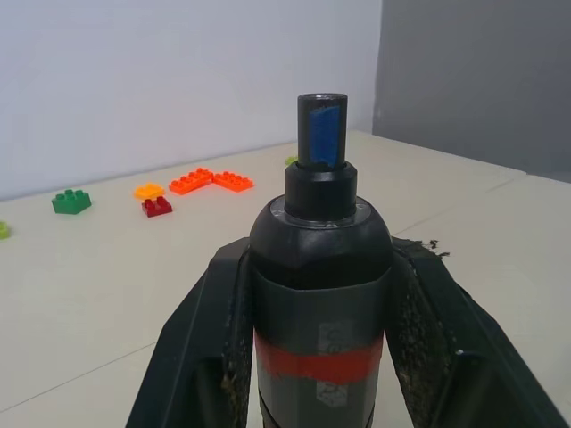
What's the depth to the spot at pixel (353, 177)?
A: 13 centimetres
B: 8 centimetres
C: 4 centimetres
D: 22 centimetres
B
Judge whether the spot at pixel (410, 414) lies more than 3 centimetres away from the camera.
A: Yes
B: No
A
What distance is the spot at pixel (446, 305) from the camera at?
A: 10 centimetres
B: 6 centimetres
B
